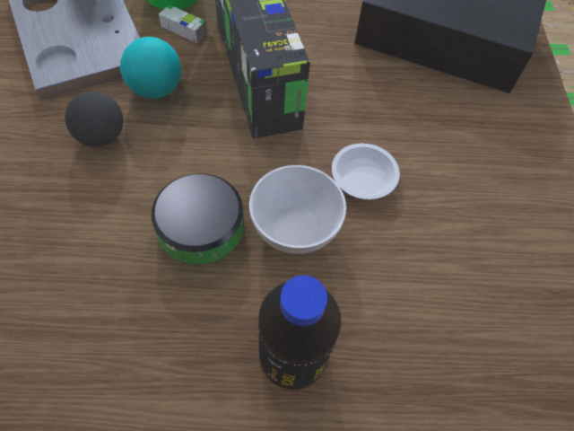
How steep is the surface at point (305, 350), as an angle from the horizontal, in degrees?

58

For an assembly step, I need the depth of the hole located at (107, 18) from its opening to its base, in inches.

0.3

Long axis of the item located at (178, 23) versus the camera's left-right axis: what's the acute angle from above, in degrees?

31

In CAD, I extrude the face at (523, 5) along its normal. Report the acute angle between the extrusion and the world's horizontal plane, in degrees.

90

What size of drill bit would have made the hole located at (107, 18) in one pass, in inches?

0.6

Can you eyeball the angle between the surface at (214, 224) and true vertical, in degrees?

90

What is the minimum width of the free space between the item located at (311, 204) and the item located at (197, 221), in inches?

0.3

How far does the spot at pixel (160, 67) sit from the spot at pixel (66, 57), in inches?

5.5

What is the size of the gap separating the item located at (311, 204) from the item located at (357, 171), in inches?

0.9

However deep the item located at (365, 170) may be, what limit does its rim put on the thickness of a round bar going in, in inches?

2.4

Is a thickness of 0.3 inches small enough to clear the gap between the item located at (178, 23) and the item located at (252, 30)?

Yep.

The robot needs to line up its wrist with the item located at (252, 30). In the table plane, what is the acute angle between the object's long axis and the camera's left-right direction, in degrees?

75

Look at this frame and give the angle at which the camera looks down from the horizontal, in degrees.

59

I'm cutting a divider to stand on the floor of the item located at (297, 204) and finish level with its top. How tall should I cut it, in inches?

1.6

